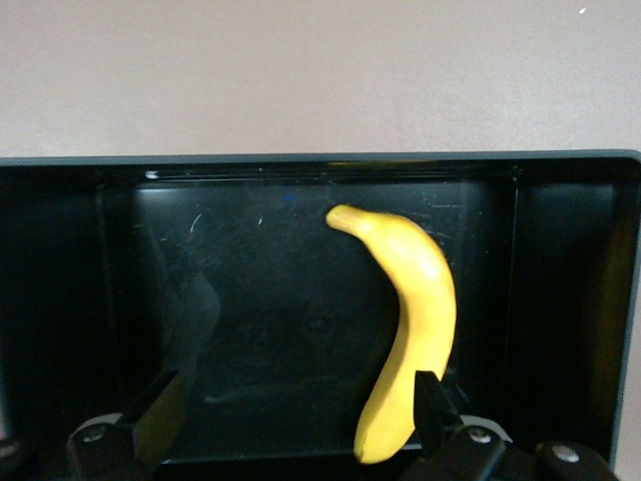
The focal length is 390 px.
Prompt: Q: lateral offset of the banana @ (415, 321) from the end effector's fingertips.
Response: 7.1 cm to the right

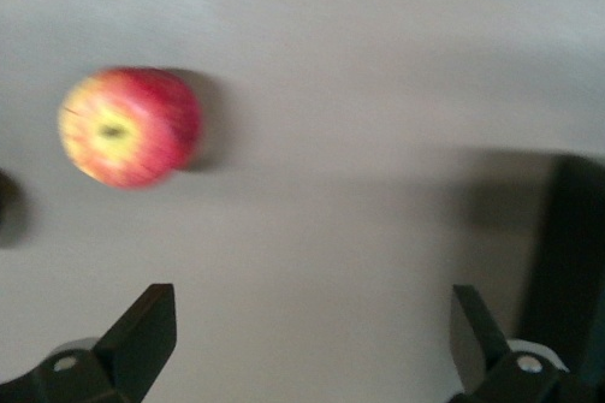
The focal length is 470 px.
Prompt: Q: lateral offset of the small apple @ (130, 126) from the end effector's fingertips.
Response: 10.2 cm to the left

